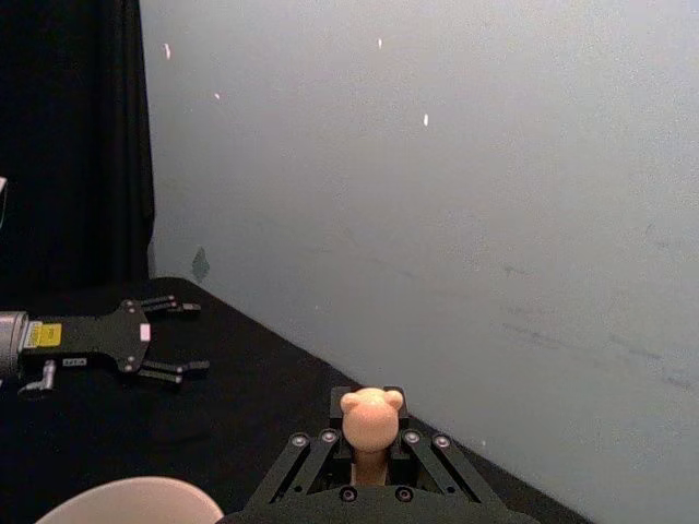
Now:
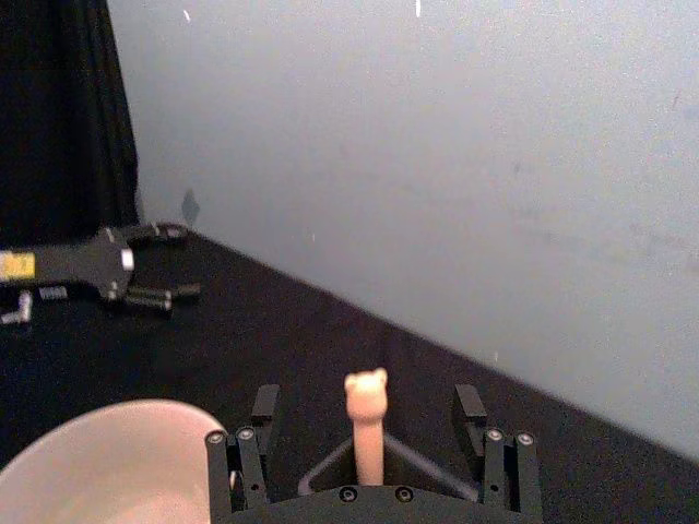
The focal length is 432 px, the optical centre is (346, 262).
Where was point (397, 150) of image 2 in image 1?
[400, 239]
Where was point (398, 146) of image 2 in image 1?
[401, 236]
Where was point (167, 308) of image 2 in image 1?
[177, 382]
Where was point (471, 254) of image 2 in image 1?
[464, 343]
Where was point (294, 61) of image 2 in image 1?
[311, 149]
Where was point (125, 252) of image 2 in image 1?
[143, 326]
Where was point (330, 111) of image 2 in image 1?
[341, 197]
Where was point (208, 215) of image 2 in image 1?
[216, 275]
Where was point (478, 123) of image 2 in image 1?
[475, 226]
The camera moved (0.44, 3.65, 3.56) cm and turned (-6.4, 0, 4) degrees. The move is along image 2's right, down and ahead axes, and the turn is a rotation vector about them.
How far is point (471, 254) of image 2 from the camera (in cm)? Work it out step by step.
In image 1: (464, 343)
Lens distortion: small
Corrected for the turn = (464, 343) rotated by (6.4, 0, -4) degrees = (466, 286)
Disparity in y = 286 - 254 = 32 px
Pixels from centre = 286 - 262 = 24 px
Depth = (focal length * move down - pixels from centre * move ahead) / disparity = (432 * 3.65 - 24 * 3.56) / 32 = (1576.8 - 85.44) / 32 = 1491.36 / 32 = 46.6 cm
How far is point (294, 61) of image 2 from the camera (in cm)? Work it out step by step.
In image 1: (311, 149)
Lens distortion: small
Corrected for the turn = (311, 149) rotated by (6.4, 0, -4) degrees = (300, 99)
Disparity in y = 99 - 61 = 38 px
Pixels from centre = 99 - 262 = -163 px
Depth = (focal length * move down - pixels from centre * move ahead) / disparity = (432 * 3.65 - (-163) * 3.56) / 38 = (1576.8 - (-580.28)) / 38 = 2157.08 / 38 = 56.8 cm
